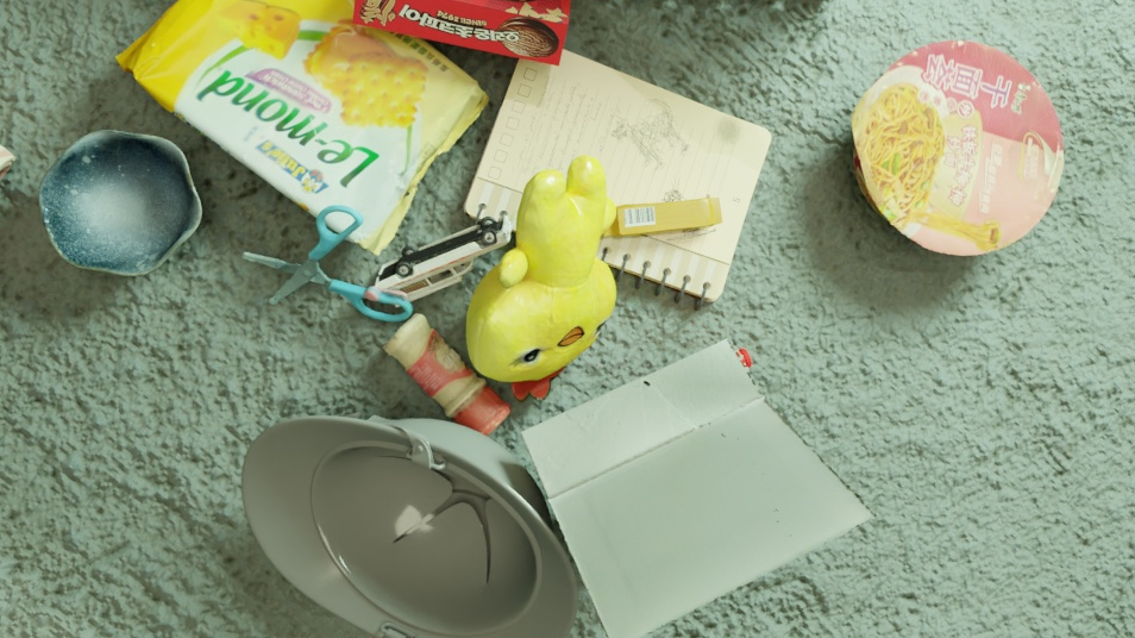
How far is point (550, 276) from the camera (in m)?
0.78
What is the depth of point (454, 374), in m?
0.84
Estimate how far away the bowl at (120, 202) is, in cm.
82.0
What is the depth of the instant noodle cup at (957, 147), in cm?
92.9
